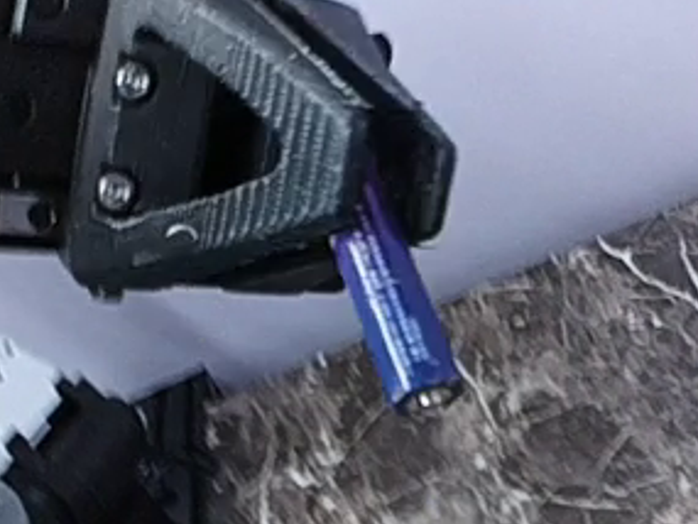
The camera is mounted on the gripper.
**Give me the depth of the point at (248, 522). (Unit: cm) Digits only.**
55.1

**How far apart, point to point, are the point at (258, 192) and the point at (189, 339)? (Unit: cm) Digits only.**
60.8

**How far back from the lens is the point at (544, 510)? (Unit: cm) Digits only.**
46.0

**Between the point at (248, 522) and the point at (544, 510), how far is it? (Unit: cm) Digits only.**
20.7

